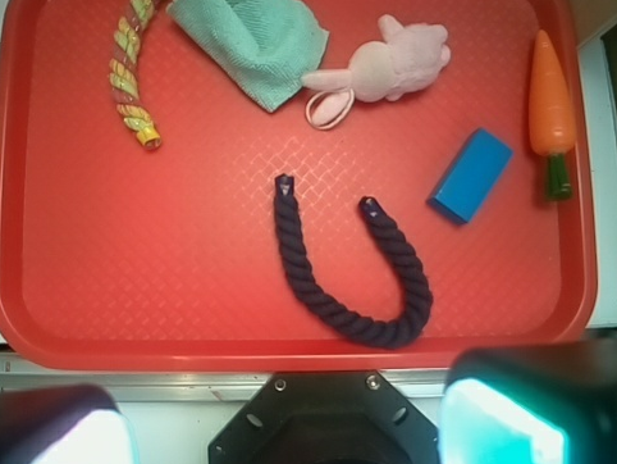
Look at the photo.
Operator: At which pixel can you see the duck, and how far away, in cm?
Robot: I don't see the duck anywhere in the frame.
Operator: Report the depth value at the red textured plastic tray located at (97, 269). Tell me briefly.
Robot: That's 27.9 cm.
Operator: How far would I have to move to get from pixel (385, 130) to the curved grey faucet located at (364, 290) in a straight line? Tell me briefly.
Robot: I can't see the curved grey faucet here.
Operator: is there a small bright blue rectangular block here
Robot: Yes
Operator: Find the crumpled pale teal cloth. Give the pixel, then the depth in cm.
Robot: (256, 28), 27.8 cm
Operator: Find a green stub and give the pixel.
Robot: (558, 180)
